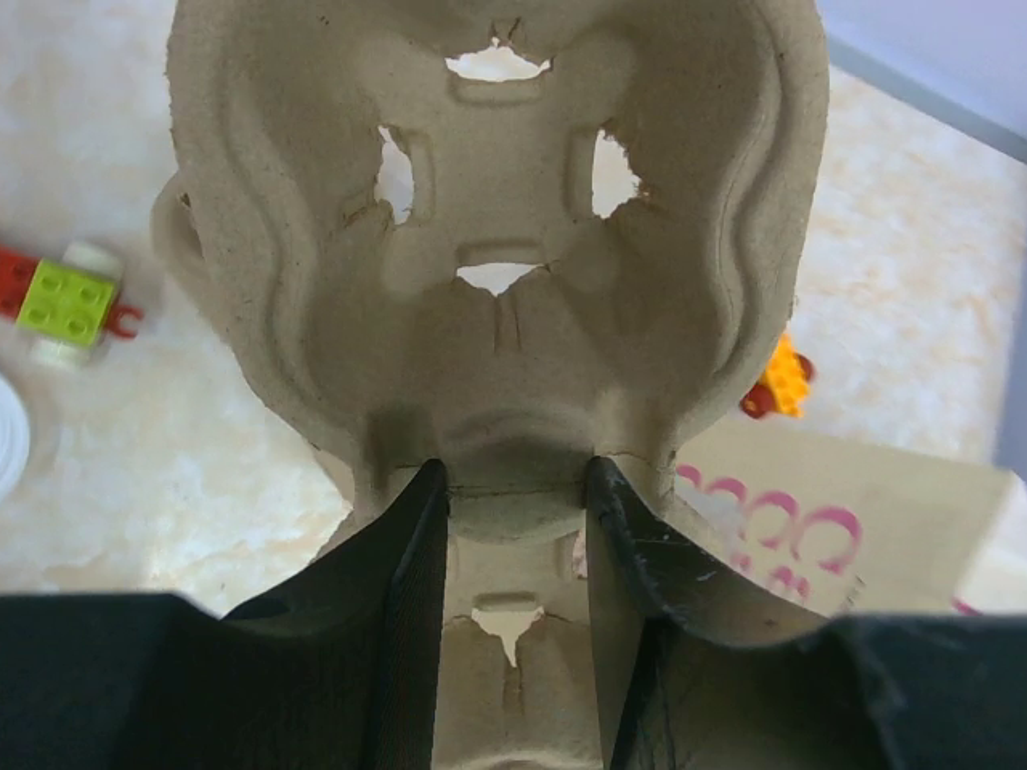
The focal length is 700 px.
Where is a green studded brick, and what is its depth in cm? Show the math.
Location: (66, 305)
Edges: (56, 337), (77, 271)
Apparent size = √((77 − 56)² + (337 − 271)²) = 69 px
Physical size ≈ 3.2 cm
Distance from the camera = focal length × physical size / apparent size = 700 × 3.2 / 69 = 32.5 cm
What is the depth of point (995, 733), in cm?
3.0
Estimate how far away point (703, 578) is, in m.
0.083
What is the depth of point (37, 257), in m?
0.356
